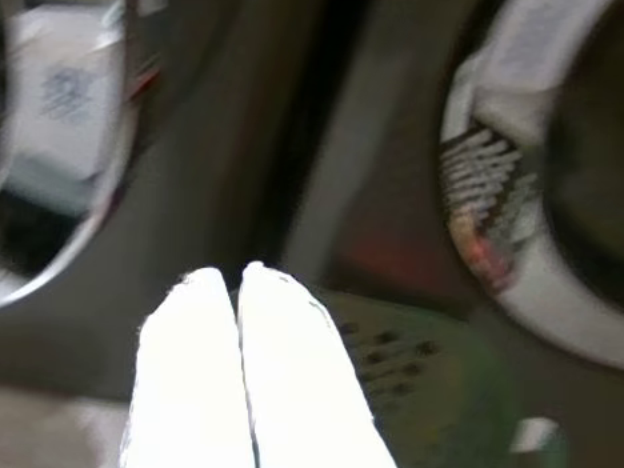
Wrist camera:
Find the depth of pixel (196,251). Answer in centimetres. Approximately 84.1 cm.
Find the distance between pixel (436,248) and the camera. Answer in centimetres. I'd estimate 79.4 cm.
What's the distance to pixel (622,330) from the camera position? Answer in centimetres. Somewhere near 81.8 cm.
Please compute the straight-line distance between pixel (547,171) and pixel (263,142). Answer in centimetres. Approximately 23.2 cm.
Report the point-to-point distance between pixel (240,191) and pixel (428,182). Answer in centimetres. I'd say 17.1 cm.
